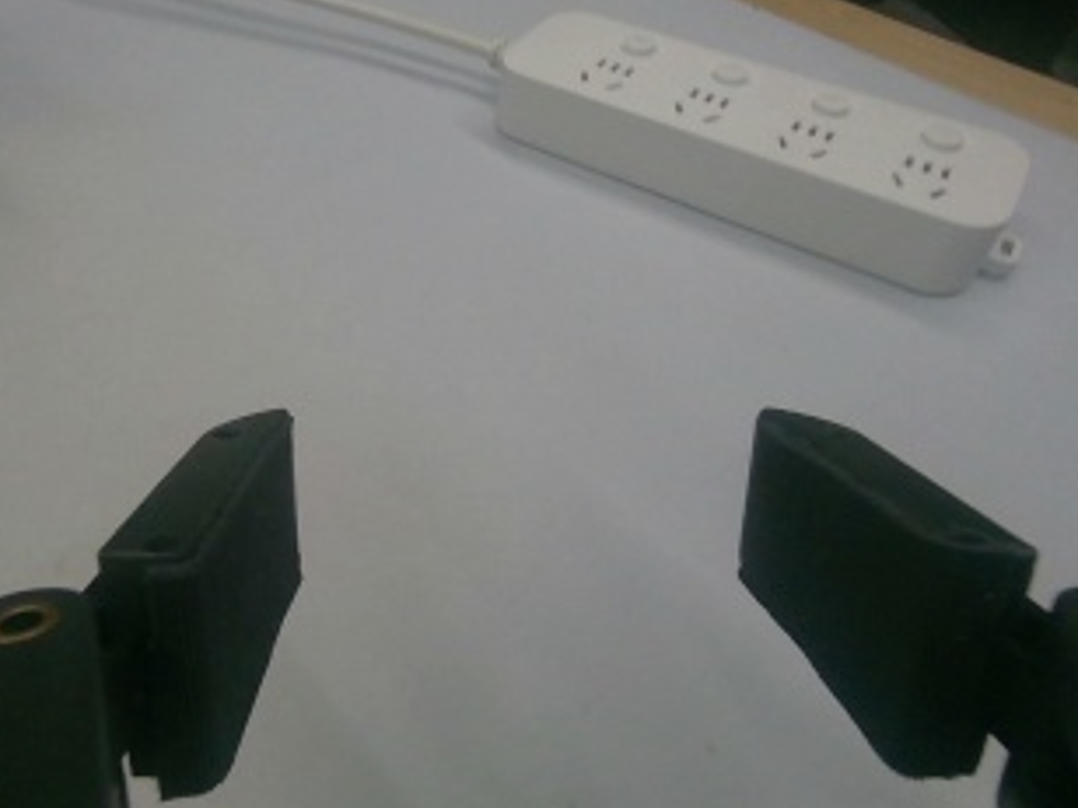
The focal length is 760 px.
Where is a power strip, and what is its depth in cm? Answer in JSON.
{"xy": [761, 148], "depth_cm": 27.6}
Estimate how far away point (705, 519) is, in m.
0.213
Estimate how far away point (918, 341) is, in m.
0.258
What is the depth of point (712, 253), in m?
0.286
